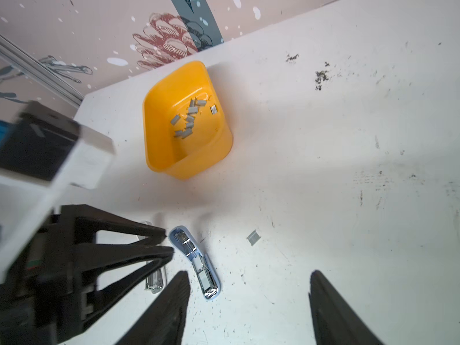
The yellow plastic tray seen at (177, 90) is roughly seventeen centimetres across.
